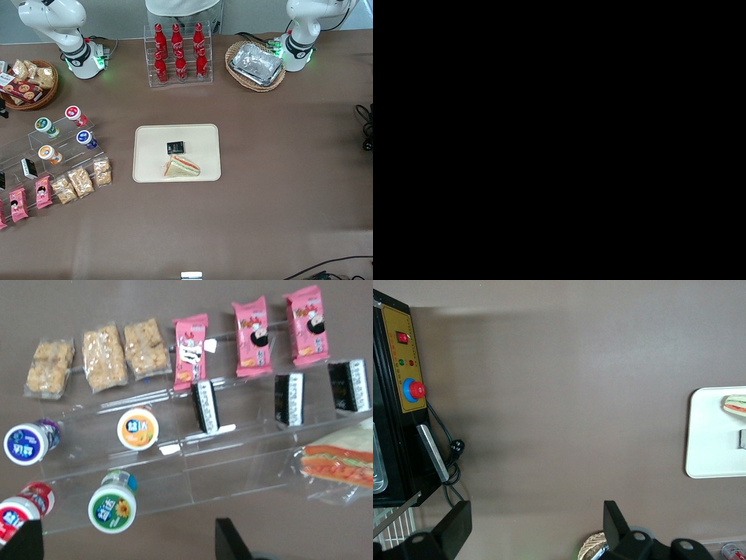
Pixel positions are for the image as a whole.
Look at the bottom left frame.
### Checking alignment with the green gum @ 111,511: does the arm go left or right?
left

### Fingertips: closer than 43cm to the orange-lidded jar @ 138,427? Return a boolean.
True

### How far ahead of the fingertips is the green gum @ 111,511, measured along the gripper's pointing direction? Answer in centimetres. Round it.
17

